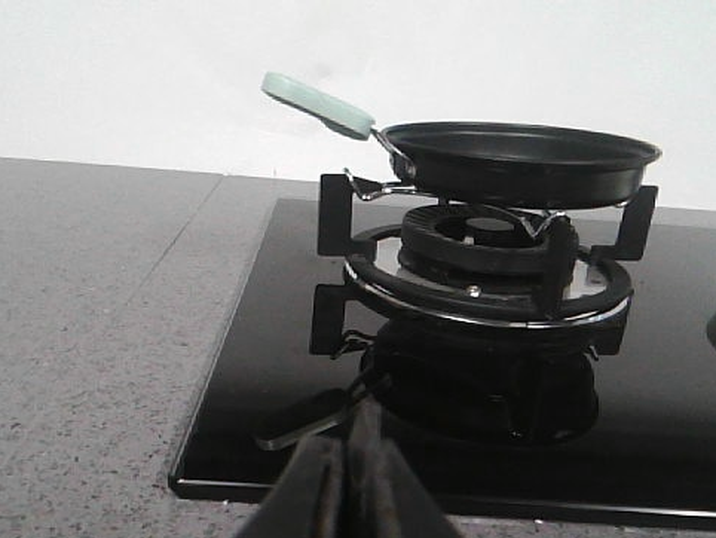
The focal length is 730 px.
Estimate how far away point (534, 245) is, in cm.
41.3
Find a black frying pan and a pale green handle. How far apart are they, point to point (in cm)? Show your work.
Black frying pan: at (504, 164), depth ≈ 37.3 cm
Pale green handle: at (342, 118), depth ≈ 39.0 cm
Difference across the image ≈ 8.8 cm
Depth difference = 39.0 - 37.3 = 1.7 cm
Straight-line distance = √(difference across the image² + depth difference²) = √(8.8² + 1.7²) = 9.0 cm
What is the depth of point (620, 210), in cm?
70.4
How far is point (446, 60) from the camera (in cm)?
68.0
